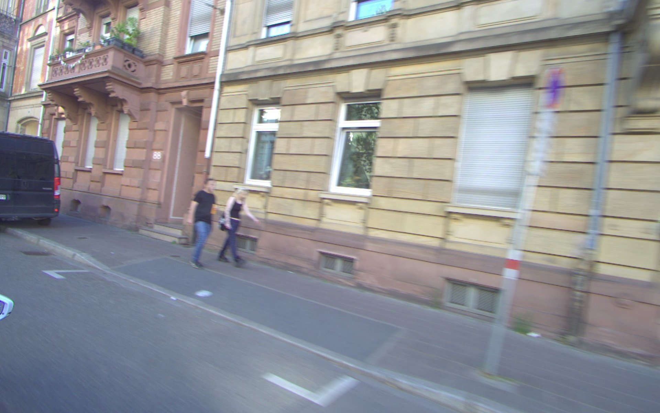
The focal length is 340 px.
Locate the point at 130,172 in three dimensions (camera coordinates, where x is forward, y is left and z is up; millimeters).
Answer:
(11235, 6651, 1365)

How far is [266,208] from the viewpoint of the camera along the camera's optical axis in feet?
27.3

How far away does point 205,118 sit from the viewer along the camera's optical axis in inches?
384

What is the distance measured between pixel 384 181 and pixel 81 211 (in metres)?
12.0

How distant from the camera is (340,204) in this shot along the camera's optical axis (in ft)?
23.8

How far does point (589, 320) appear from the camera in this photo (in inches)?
188

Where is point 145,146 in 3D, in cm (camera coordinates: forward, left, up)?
(1088, 598, 212)

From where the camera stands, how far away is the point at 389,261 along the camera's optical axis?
6.50 m

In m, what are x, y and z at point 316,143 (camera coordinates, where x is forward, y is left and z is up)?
(7.62, 0.34, 1.57)

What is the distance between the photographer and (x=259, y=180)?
8.93 metres

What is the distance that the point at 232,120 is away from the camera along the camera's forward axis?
9125 mm

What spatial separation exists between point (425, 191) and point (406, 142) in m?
1.00

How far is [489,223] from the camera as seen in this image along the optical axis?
5724 millimetres

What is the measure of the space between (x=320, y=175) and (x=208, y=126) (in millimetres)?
4158

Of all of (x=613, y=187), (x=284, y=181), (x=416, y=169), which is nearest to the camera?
(x=613, y=187)

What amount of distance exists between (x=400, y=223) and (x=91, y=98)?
11925 mm

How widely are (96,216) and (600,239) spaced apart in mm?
14191

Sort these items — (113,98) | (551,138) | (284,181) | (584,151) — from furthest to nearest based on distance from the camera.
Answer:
(113,98), (284,181), (584,151), (551,138)

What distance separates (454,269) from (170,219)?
901 centimetres

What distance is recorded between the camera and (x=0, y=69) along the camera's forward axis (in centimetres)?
1785

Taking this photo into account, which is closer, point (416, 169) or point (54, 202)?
point (416, 169)

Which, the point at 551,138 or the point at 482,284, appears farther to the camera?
the point at 482,284
